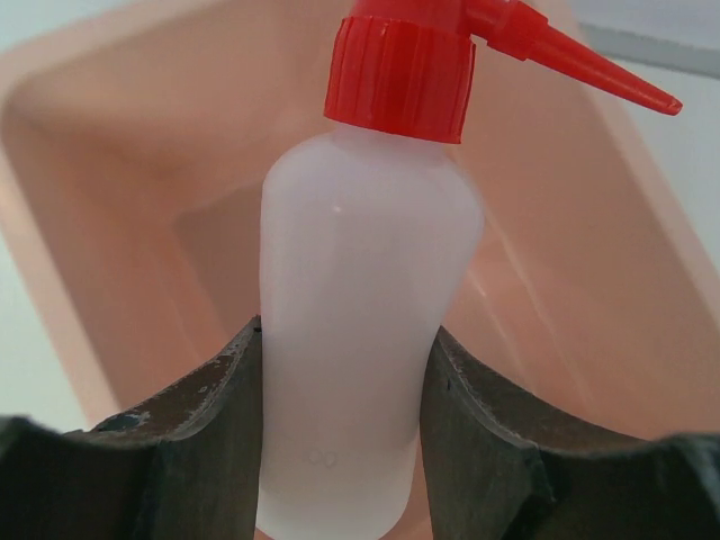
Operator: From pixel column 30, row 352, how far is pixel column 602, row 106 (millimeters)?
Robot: About 313 millimeters apart.
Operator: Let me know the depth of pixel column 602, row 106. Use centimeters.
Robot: Maybe 17.6 centimeters.
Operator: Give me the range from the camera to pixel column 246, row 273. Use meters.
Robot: That's 0.294 meters.
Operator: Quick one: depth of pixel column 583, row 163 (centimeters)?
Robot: Around 19.1 centimeters.
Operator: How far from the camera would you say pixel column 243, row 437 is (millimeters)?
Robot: 99 millimeters.
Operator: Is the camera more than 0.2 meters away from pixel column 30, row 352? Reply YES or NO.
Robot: YES
